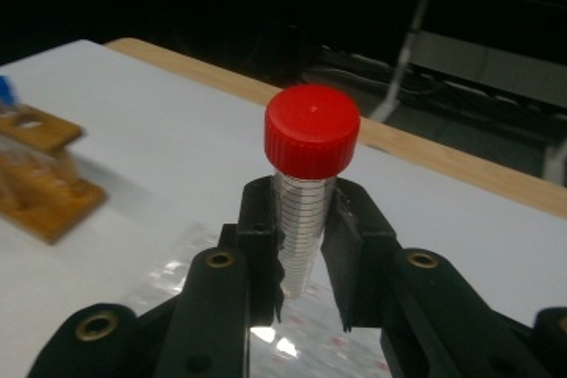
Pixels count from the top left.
the red cap width (real) (mm): 16
